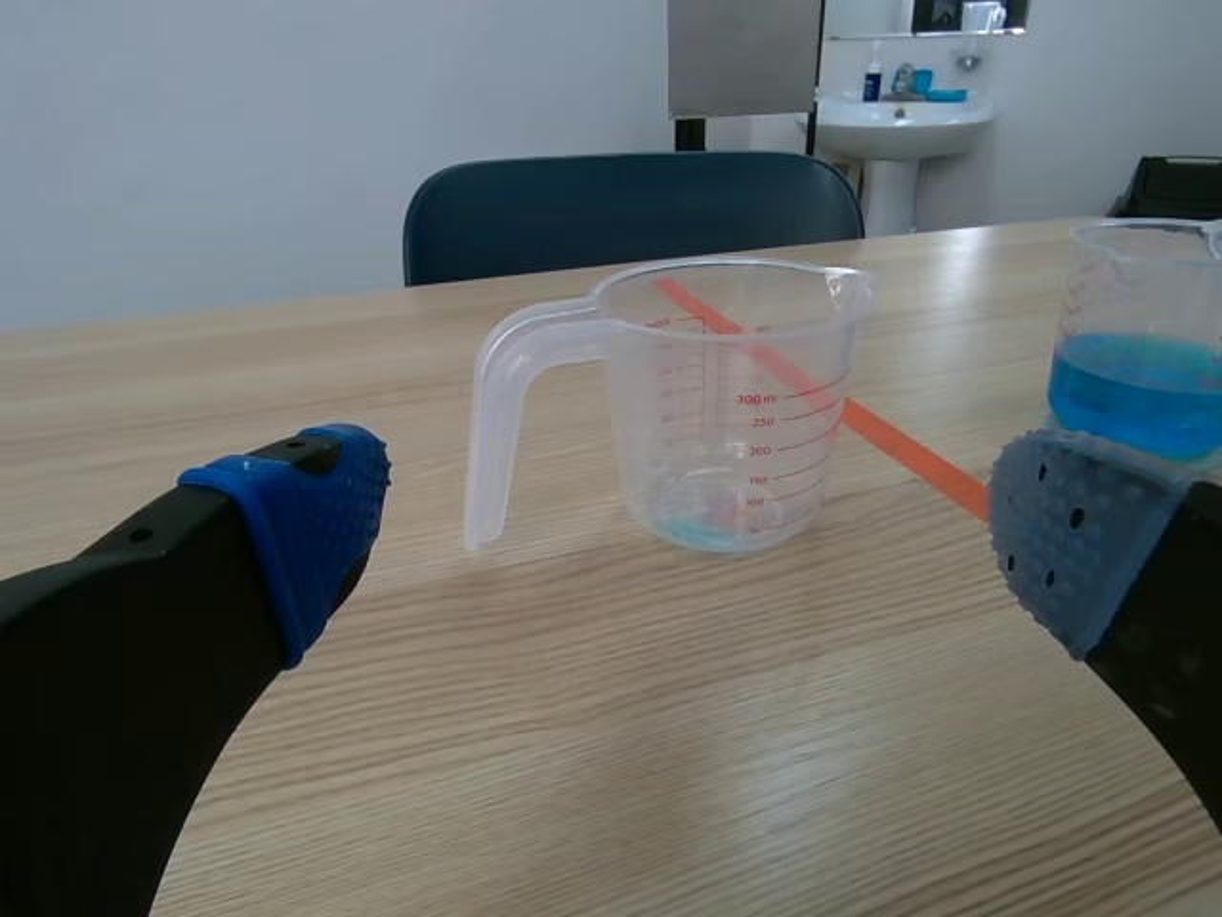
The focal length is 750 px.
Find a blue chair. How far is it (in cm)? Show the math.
Pixel: (631, 213)
Edges: (404, 228), (846, 181)
Size in the image = √((846 - 404)² + (228 - 181)²) = 444 px
Physical size ≈ 43.3 cm
Depth = focal length × physical size / size in the image = 750 × 43.3 / 444 = 73.1 cm
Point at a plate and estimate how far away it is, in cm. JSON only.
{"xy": [745, 54], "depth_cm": 127.4}
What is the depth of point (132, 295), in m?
1.276
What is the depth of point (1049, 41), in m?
1.775
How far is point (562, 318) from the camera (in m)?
0.248
